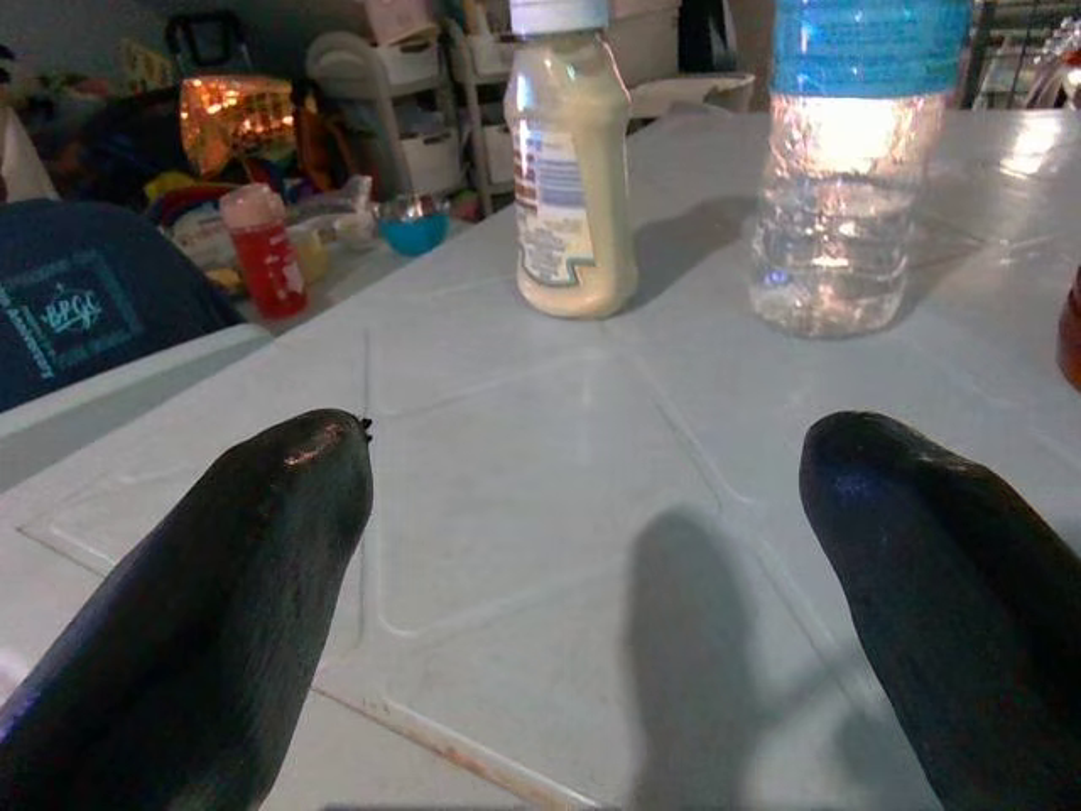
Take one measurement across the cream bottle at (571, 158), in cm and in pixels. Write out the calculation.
Actual span ~ 5.0 cm
Edge pixels: (513, 160), (626, 158)
Span in pixels = sqrt((626 - 513)**2 + (160 - 158)**2) = 113 px
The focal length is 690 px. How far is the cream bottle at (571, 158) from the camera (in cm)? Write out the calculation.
Distance = focal length * actual span / span in pixels = 690 * 5.0 / 113 = 30.5 cm
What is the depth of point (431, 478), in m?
0.236
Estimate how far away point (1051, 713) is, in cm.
6.0
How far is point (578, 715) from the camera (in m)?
0.157
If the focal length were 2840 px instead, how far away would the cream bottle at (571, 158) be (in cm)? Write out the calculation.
Distance = focal length * actual span / span in pixels = 2840 * 5.0 / 113 = 125.7 cm
